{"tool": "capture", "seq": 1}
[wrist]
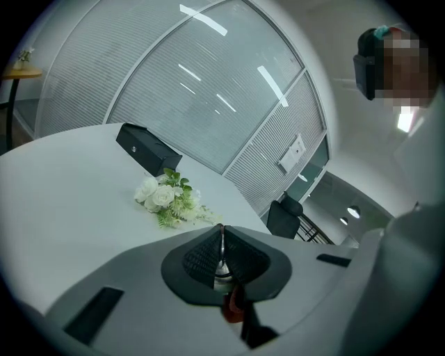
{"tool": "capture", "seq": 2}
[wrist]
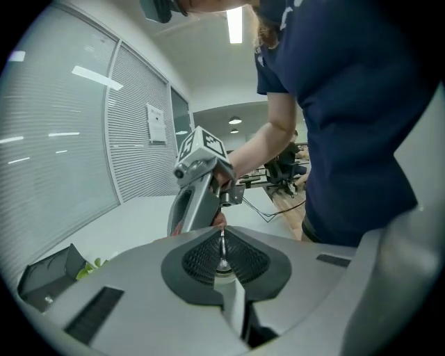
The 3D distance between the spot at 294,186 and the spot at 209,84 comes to 327.1 cm.
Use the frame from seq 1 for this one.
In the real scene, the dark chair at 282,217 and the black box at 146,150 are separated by 111.5 cm, point to point.
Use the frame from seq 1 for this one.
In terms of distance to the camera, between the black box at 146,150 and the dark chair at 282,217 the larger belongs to the dark chair.
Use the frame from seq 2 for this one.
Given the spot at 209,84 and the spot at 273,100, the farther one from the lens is the spot at 209,84.
